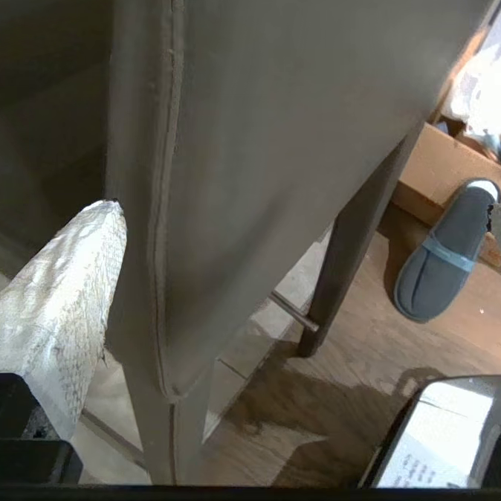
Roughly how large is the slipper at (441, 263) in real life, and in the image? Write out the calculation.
Physical span ~ 28.9 cm
Endpoints: (405, 315), (497, 186)
Apparent span = sqrt((497 - 405)**2 + (315 - 186)**2) = 158 px
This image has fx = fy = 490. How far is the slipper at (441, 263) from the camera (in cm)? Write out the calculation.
Distance = focal length * physical span / apparent span = 490 * 28.9 / 158 = 89.6 cm
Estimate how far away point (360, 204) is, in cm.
54.3
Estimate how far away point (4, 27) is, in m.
0.36
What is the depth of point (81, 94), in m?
0.32
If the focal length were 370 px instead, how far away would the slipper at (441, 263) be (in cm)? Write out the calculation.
Distance = focal length * physical span / apparent span = 370 * 28.9 / 158 = 67.7 cm
